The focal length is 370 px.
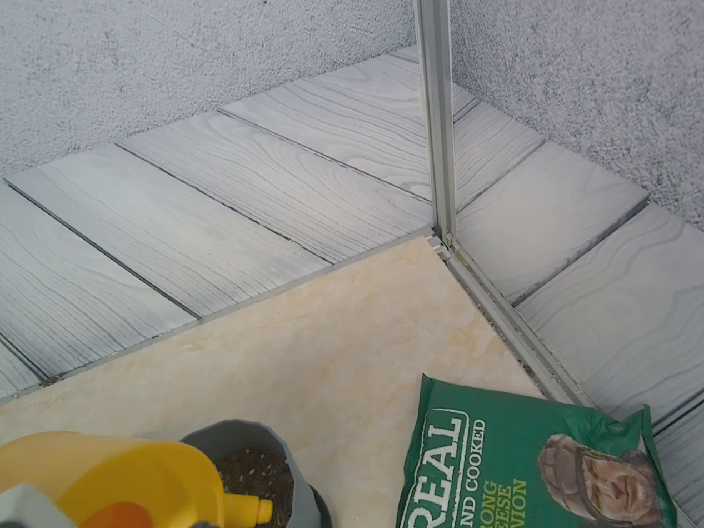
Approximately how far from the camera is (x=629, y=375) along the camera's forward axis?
1.113 feet

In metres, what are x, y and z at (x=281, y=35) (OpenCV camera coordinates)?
(-0.078, -0.252, 0.500)

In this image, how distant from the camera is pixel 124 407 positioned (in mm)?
522

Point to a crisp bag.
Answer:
[507,477]

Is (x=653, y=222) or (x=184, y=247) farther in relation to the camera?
(x=184, y=247)

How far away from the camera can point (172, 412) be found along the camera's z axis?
19.56 inches

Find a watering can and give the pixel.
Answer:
[103,470]

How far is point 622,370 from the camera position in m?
0.348

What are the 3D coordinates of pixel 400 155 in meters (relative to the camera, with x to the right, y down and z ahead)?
(0.080, -0.152, 0.593)

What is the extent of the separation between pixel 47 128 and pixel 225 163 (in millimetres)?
183

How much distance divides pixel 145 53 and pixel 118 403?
405 millimetres

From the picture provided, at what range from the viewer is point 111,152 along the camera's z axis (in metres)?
0.506

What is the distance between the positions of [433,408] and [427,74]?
40.7 cm

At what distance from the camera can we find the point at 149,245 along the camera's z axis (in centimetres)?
56.1

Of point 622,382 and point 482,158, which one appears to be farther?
point 482,158

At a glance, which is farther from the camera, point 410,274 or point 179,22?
point 410,274

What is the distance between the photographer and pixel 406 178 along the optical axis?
2.010 feet

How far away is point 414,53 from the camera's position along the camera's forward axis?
53.1 cm

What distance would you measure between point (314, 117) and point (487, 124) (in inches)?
9.05
